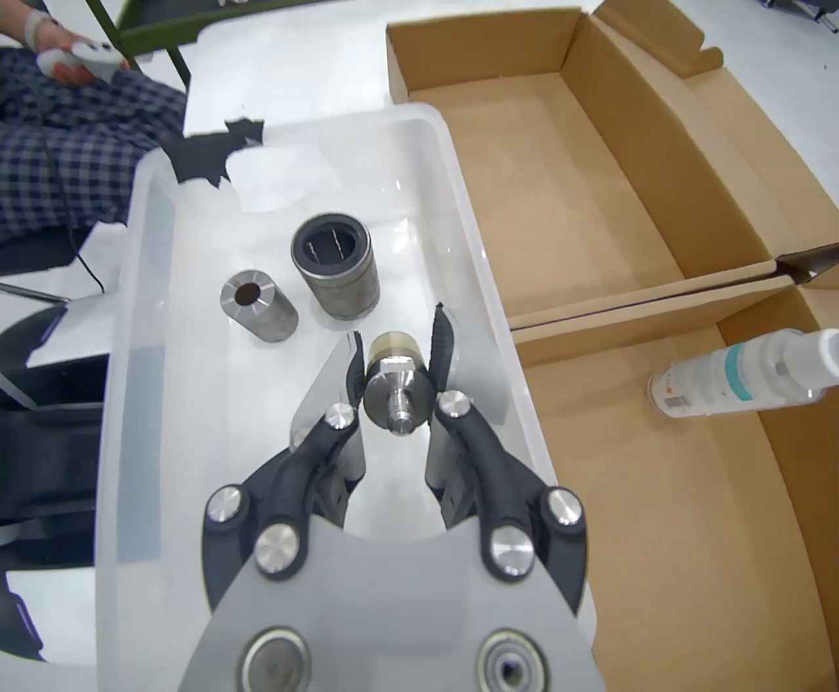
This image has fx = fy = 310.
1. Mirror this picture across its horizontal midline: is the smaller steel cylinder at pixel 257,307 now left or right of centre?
Left.
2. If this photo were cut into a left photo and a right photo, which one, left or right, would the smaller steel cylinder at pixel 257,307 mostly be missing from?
Right.
